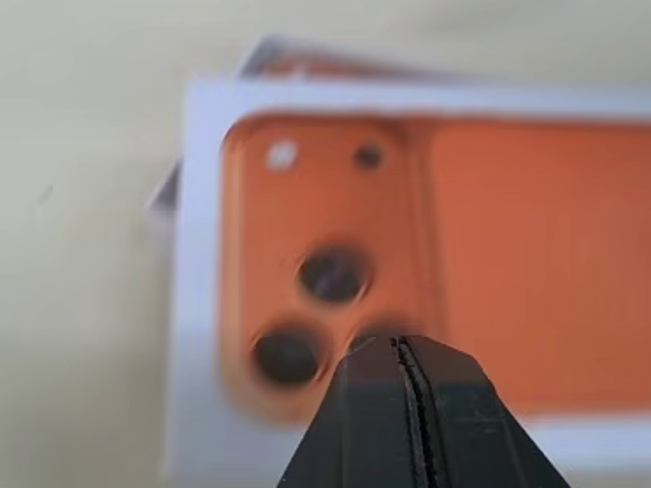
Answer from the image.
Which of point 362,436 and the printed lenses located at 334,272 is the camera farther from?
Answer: printed lenses located at 334,272
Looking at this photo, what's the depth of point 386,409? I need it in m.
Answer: 0.070
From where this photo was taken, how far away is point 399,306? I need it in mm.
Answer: 143
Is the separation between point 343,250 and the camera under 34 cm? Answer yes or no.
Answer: yes
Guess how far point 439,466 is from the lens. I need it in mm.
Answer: 64
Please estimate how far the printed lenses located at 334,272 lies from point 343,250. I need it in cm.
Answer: 0.6
